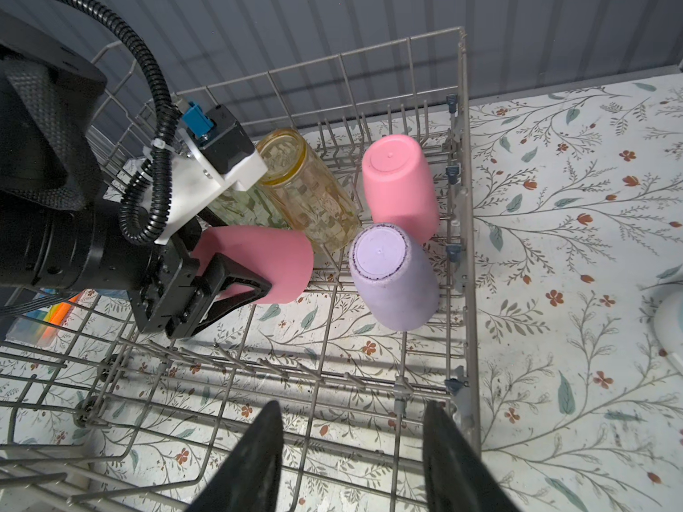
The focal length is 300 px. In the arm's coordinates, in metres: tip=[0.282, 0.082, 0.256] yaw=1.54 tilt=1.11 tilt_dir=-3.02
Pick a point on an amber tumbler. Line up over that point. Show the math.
Amber tumbler: pixel (306, 188)
Spot straight below the gripper: (421, 452)
Gap right in the picture ≈ -0.067 m
Gap up in the picture ≈ 0.192 m
Picture right, in the arm's axes = (cos(yaw), sin(yaw)) = (cos(1.54), sin(1.54)) = (0.031, 1.000)
Picture up, in the arm's axes = (-sin(yaw), cos(yaw)) = (-1.000, 0.031)
Move = gap right × picture right + gap up × picture up = -0.067 × (0.031, 1.000) + 0.192 × (-1.000, 0.031) = (-0.194, -0.061) m
Target = tip + move = (0.282, 0.082) + (-0.194, -0.061) = (0.088, 0.021) m
Distance to move = √((-0.194)² + (-0.061)²) = 0.203 m
Already lined up (within 0.02 m)? 0.203 ≥ 0.02, so no
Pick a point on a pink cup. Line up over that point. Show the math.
Pink cup: pixel (259, 262)
Spot straight below the gripper: (421, 452)
Gap right in the picture ≈ -0.113 m
Gap up in the picture ≈ 0.132 m
Picture right, in the arm's axes = (cos(yaw), sin(yaw)) = (cos(1.54), sin(1.54)) = (0.031, 1.000)
Picture up, in the arm's axes = (-sin(yaw), cos(yaw)) = (-1.000, 0.031)
Move = gap right × picture right + gap up × picture up = -0.113 × (0.031, 1.000) + 0.132 × (-1.000, 0.031) = (-0.136, -0.109) m
Target = tip + move = (0.282, 0.082) + (-0.136, -0.109) = (0.146, -0.027) m
Distance to move = √((-0.136)² + (-0.109)²) = 0.174 m
Already lined up (within 0.02 m)? 0.174 ≥ 0.02, so no
